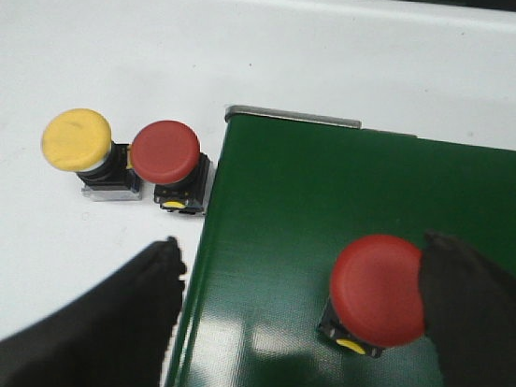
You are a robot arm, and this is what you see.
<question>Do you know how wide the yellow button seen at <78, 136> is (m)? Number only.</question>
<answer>0.037</answer>
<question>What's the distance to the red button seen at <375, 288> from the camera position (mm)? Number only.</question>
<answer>165</answer>
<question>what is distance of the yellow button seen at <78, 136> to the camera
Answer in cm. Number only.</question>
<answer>25.7</answer>
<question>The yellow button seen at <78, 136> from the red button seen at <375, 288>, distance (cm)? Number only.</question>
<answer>18.6</answer>
